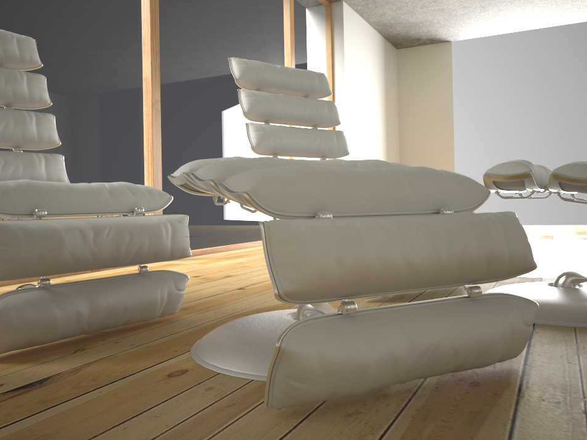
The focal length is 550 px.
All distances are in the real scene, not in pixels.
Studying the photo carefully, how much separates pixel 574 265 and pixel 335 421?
2275mm

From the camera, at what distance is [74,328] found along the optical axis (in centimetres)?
128

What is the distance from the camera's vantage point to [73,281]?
1.33 meters

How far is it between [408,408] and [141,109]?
2666 mm

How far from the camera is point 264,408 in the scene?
0.88 metres

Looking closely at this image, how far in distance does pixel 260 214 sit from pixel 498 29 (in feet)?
14.3

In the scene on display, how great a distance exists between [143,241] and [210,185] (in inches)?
17.3

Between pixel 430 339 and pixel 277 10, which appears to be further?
pixel 277 10

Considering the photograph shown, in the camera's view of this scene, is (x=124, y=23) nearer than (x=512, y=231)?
No

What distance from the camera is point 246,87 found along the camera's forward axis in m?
2.39

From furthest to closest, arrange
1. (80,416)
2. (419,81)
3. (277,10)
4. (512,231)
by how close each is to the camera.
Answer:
(419,81), (277,10), (512,231), (80,416)

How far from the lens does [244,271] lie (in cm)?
267

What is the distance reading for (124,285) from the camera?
141 centimetres

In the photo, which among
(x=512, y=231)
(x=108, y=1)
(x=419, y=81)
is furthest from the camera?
(x=419, y=81)

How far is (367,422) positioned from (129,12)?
2857mm

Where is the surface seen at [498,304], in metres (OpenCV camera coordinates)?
(0.38, 0.16, 1.03)

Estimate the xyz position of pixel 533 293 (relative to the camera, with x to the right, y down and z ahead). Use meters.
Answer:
(0.69, 0.21, 1.59)

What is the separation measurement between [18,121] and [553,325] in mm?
1735

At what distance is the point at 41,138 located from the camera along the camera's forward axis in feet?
6.17

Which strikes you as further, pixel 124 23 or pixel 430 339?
pixel 124 23

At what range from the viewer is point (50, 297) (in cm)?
125

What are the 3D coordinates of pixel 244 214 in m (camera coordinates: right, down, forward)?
(-0.37, -0.04, 4.16)

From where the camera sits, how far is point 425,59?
741 centimetres
